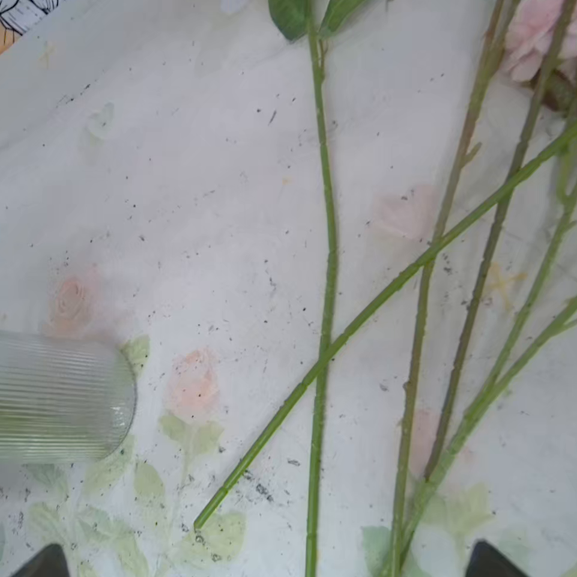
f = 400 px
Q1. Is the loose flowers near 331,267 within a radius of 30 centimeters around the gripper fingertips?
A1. Yes.

